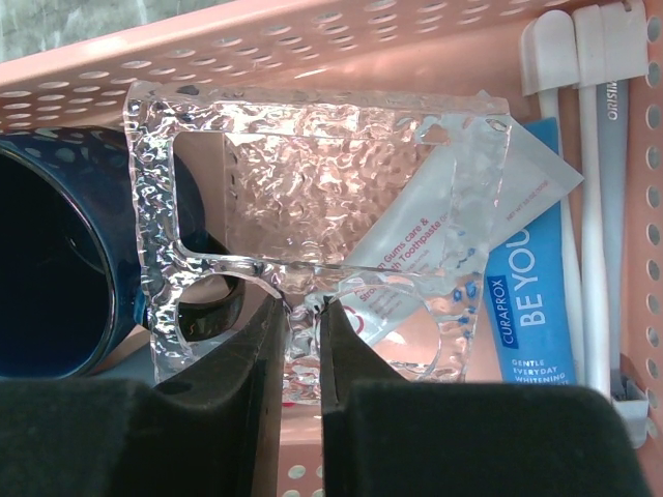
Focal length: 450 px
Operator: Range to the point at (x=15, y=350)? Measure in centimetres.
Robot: Roughly 16.6cm from the viewpoint.
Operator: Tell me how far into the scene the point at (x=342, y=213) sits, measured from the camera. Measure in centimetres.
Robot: It's 12.5cm away.
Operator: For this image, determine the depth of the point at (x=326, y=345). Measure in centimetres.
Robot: 9.8cm or so.
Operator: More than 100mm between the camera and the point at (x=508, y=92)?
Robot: Yes
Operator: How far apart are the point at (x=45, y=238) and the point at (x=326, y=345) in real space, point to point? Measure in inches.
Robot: 6.9in or so.
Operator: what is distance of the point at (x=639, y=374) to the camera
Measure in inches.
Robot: Roughly 7.7in from the viewpoint.
